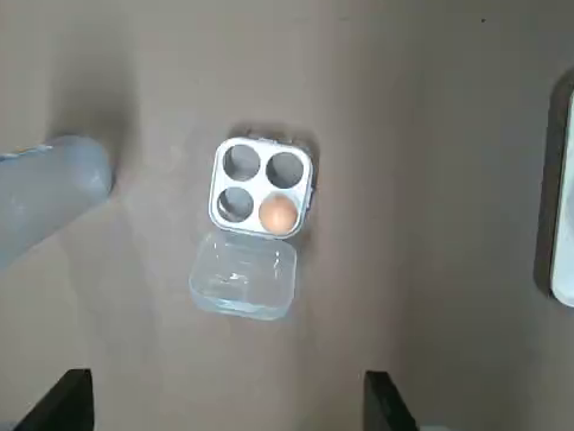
Ranking the spot at pixel column 455, row 414 and the spot at pixel column 122, row 135 by distance from the camera, which comes out farther?
The spot at pixel column 455, row 414
How far back from the lens is the whole egg carton near column 263, row 183?
0.498 meters
is the spot at pixel column 88, row 302 further away than 0.25 meters from cam
(Y/N)
Y
What's the distance to the spot at pixel column 557, row 125 from the camera position?
0.514 meters
please estimate depth for the spot at pixel column 524, row 283
0.560 meters
